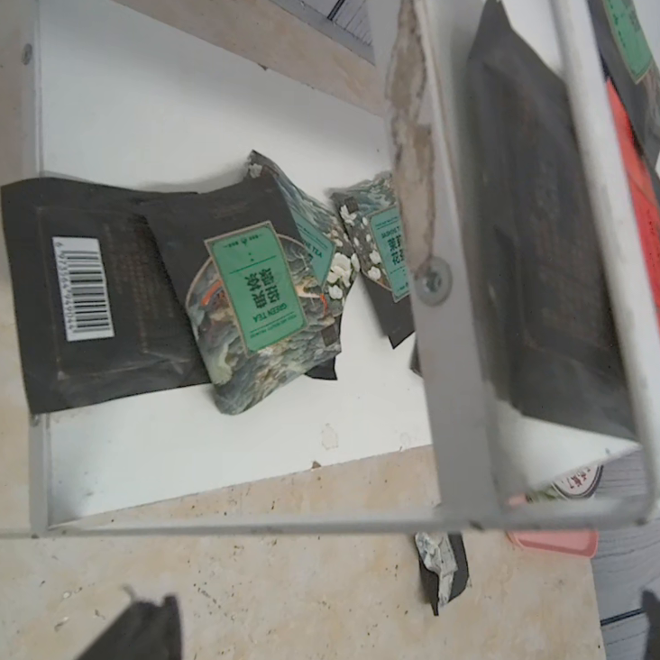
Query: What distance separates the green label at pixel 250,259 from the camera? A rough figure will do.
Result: 27 centimetres
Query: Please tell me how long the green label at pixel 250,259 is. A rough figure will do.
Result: 5 centimetres
